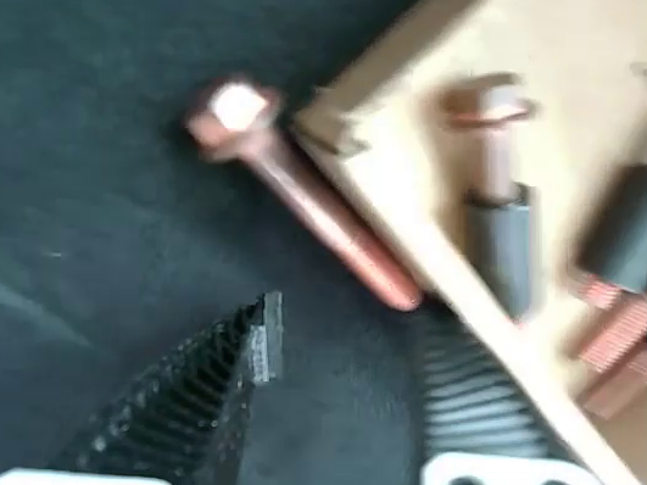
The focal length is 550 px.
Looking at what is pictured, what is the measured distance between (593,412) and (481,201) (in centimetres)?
9.1

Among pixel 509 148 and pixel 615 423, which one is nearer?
pixel 509 148

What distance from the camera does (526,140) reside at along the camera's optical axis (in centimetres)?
14.5

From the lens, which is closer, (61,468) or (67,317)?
(61,468)

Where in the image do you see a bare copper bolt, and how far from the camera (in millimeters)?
(300,202), 125 millimeters

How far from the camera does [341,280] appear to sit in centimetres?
14.8

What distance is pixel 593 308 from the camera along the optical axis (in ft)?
0.561

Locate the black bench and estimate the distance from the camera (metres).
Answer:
[67,258], 0.126 metres

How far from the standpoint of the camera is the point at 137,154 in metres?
0.123

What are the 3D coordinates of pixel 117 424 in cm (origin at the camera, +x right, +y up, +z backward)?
(-3.2, -2.8, -8.6)

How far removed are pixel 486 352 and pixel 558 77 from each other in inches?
3.11

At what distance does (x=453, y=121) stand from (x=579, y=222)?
0.053 metres

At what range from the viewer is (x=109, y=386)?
137mm

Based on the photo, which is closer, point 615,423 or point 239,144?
point 239,144

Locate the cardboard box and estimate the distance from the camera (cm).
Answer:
(584,20), 13.9 cm

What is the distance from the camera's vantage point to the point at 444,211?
144mm

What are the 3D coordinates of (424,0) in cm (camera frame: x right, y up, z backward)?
(2.3, 5.6, -12.8)

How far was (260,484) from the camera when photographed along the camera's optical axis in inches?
6.23

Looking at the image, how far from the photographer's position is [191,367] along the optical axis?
10.4 cm
